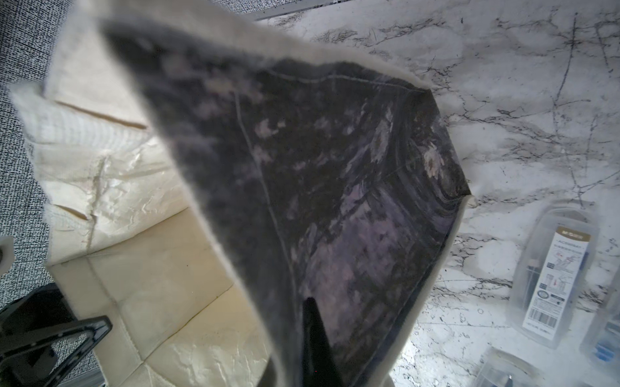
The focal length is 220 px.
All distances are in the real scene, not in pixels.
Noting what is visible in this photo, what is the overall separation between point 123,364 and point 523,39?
1.867 ft

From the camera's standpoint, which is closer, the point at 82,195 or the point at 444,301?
the point at 82,195

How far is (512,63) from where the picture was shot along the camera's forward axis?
0.973 feet

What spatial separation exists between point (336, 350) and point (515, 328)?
30.3 centimetres

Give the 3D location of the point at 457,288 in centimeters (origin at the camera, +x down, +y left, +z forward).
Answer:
(11.7, -19.5, 30.2)

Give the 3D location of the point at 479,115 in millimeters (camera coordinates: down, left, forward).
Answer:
(-99, -230, 308)

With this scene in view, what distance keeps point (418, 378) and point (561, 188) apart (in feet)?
0.930

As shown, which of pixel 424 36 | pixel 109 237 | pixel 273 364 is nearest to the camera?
pixel 273 364

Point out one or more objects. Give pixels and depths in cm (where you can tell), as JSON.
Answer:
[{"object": "compass case", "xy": [555, 276], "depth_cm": 24.7}, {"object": "dark printed panel", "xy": [335, 184]}]

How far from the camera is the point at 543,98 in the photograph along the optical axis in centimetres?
27.8

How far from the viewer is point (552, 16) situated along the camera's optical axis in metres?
0.282

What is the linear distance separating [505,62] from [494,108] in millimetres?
59

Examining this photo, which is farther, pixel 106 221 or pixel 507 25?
pixel 507 25

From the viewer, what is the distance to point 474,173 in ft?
1.002

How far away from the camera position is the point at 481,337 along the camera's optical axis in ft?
0.939

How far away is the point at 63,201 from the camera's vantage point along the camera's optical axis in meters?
0.151

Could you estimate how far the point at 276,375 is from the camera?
6.0cm

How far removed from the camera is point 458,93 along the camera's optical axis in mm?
323
